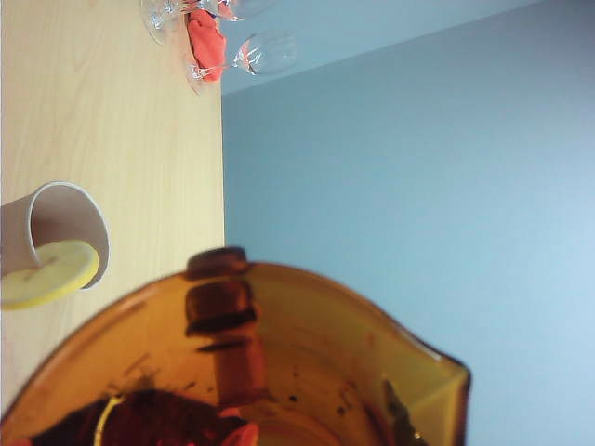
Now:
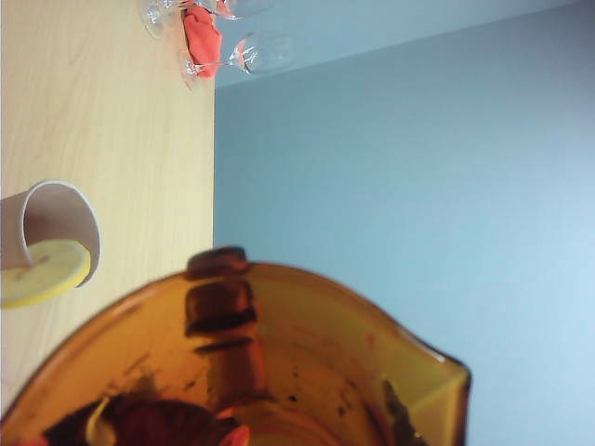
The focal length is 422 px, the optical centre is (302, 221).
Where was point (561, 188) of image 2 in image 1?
[577, 178]
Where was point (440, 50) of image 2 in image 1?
[447, 44]
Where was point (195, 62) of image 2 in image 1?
[200, 66]
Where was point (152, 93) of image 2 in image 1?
[158, 97]
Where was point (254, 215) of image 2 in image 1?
[266, 217]
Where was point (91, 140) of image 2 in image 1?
[99, 145]
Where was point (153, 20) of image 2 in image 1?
[157, 26]
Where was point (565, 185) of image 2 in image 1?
[581, 175]
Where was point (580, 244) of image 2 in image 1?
out of view
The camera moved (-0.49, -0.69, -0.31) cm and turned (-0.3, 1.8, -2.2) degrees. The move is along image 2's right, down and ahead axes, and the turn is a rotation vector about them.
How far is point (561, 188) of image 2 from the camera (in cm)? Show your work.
In image 1: (577, 178)
Lens distortion: small
With the camera's turn undone = (577, 178) rotated by (0.3, -1.8, 2.2) degrees = (560, 187)
Shift in x = 560 - 561 = -1 px, too small to triangulate
Estimated depth ~ 183.5 cm
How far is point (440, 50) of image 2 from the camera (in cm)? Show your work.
In image 1: (447, 44)
Lens distortion: small
With the camera's turn undone = (447, 44) rotated by (0.3, -1.8, 2.2) degrees = (439, 49)
Shift in x = 439 - 440 = -1 px, too small to triangulate
Estimated depth ~ 233.8 cm
